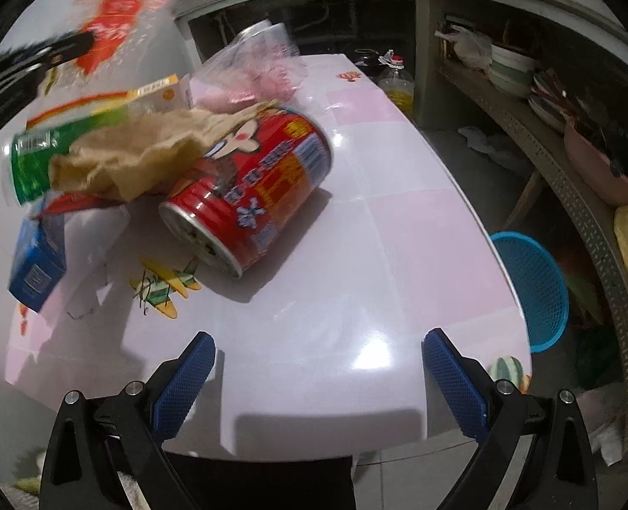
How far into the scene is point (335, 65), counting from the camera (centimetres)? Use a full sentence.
Relative to the camera, point (335, 65) sits at a depth of 36.3 centimetres.
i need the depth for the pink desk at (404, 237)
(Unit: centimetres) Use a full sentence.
In camera coordinates, the pink desk at (404, 237) has a depth of 15.5 centimetres.
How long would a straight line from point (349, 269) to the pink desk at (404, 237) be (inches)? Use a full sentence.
distance from point (349, 269) to the pink desk at (404, 237) is roughly 1.6 inches
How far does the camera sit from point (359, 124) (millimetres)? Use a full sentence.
The z-distance from the camera to point (359, 124) is 234 millimetres.
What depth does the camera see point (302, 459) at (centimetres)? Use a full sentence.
Point (302, 459) lies at roughly 9.5 centimetres from the camera.
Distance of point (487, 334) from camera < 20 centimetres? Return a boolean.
true
